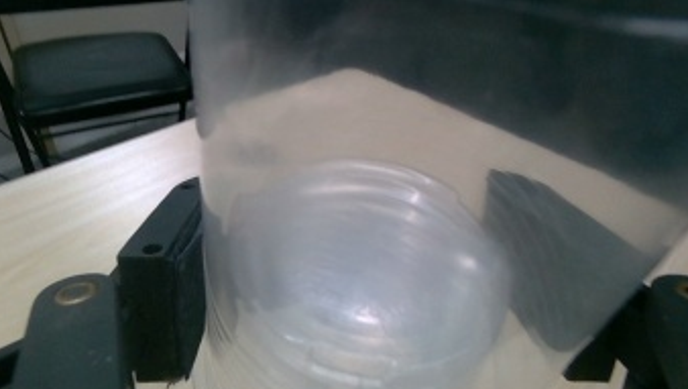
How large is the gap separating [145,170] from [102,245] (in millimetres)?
91

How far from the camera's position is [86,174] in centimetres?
35.9

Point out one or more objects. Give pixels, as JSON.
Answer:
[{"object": "cup", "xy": [369, 135]}]

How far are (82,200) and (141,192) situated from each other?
44mm

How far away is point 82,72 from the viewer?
0.97 m

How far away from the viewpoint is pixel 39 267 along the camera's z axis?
0.925ft

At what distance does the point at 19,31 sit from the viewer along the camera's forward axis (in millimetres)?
1095

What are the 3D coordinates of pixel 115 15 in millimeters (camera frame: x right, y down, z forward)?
(-681, -532, 1240)

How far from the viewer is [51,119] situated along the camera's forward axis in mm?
878

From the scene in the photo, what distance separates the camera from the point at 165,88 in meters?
0.99

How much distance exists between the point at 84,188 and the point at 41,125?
693 millimetres

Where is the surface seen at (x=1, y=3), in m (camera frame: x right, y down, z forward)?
(-0.615, -0.342, 0.729)

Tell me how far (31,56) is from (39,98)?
0.751 feet

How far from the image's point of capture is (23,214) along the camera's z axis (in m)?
0.32

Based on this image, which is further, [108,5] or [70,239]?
[108,5]

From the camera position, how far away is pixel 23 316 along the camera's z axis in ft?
0.83

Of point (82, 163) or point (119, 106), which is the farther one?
point (119, 106)
